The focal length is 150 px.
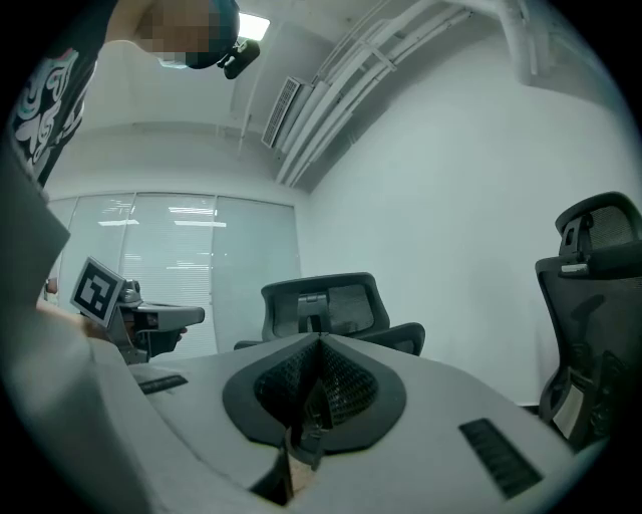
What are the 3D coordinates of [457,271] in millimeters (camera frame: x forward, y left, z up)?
(752, -848, -102)

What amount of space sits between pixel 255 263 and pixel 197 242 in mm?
696

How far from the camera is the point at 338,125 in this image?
133.0 cm

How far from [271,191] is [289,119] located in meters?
0.968

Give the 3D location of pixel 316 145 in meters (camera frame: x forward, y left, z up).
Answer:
(1.549, 0.059, 1.293)

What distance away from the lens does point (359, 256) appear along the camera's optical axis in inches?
57.93

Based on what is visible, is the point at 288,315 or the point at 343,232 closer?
the point at 288,315

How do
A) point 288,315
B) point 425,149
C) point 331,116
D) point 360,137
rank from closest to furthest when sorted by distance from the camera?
1. point 288,315
2. point 425,149
3. point 331,116
4. point 360,137

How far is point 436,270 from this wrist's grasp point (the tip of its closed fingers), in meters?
1.093

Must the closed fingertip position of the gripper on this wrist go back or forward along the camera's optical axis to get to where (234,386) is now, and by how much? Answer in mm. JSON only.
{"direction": "back", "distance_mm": 61}

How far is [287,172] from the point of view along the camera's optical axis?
1999mm

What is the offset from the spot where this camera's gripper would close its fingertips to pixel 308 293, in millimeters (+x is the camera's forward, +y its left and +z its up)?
(206, 21, -28)

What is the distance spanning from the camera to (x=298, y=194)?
2254mm

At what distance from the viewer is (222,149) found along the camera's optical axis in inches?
66.82

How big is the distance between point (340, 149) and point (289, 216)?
44.72 inches

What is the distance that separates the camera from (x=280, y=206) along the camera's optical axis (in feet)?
6.706

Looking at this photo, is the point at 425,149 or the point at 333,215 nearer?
the point at 425,149

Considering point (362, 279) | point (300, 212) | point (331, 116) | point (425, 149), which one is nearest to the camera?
point (362, 279)

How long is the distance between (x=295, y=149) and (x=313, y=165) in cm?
72.3

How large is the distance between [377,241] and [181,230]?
2036 mm

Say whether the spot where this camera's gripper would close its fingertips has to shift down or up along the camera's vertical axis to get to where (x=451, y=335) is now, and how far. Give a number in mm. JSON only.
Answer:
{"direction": "down", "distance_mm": 476}

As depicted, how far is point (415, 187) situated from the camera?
97.7 cm

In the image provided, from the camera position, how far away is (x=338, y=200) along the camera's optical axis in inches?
68.80

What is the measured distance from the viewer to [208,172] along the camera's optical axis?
1.552m

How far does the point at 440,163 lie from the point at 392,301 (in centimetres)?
111.0

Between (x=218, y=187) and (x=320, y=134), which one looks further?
(x=218, y=187)

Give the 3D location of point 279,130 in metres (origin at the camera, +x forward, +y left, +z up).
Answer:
(1.411, 0.482, 1.434)
